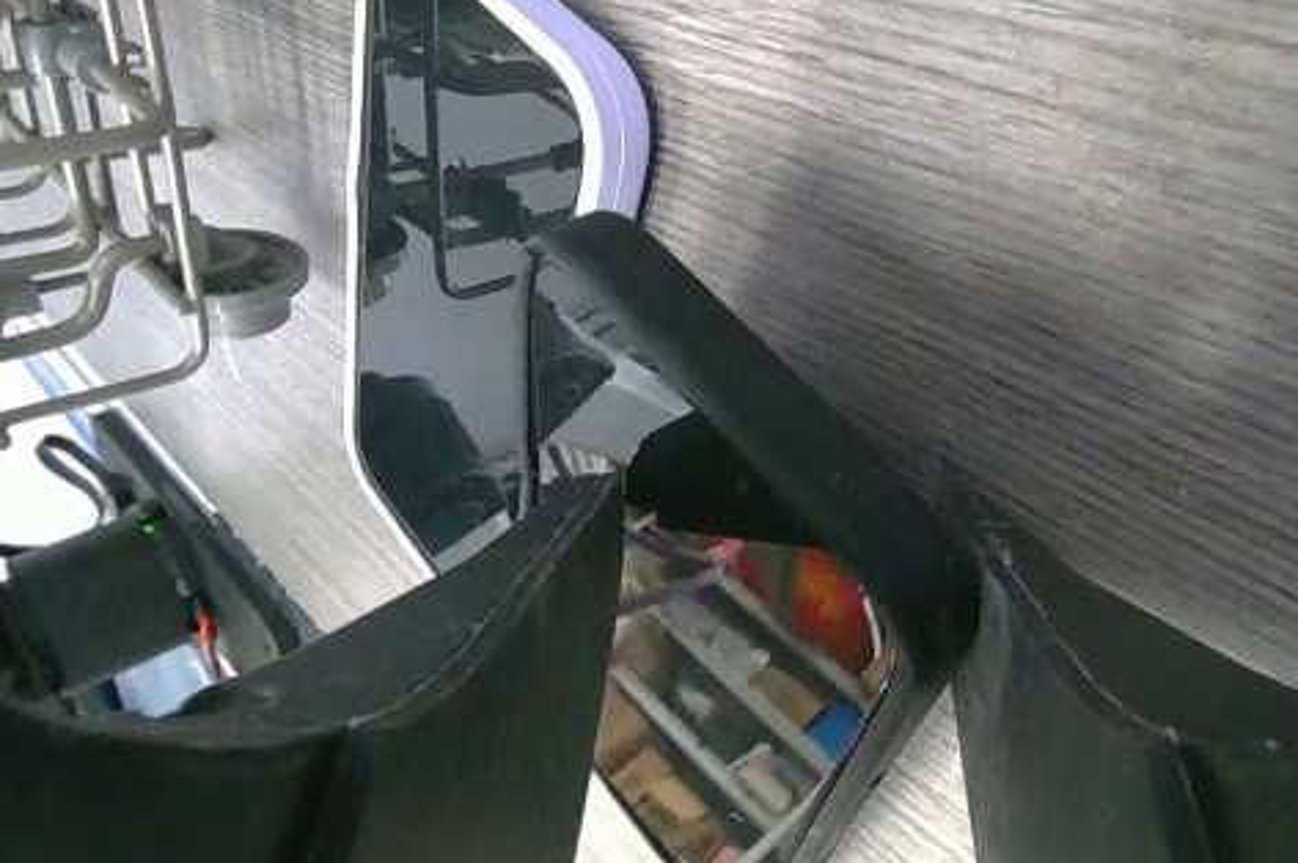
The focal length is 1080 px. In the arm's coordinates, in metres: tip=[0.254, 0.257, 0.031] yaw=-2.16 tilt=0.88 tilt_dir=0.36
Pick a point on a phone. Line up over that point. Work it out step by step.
Phone: pixel (501, 125)
Spot straight below the gripper: (775, 513)
Error right in the picture ~ -0.071 m
Error up in the picture ~ 0.044 m
Picture right, in the arm's axes = (cos(yaw), sin(yaw)) = (cos(-2.16), sin(-2.16)) = (-0.556, -0.831)
Picture up, in the arm's axes = (-sin(yaw), cos(yaw)) = (0.831, -0.556)
Move = error right * picture right + error up * picture up = -0.071 * (-0.556, -0.831) + 0.044 * (0.831, -0.556) = (0.076, 0.035) m
New position = tip + move = (0.254, 0.257) + (0.076, 0.035) = (0.330, 0.292) m
Distance to move = sqrt(0.076**2 + 0.035**2) = 0.084 m
Lined up before moving (within 0.02 m)? 0.084 >= 0.02, so no
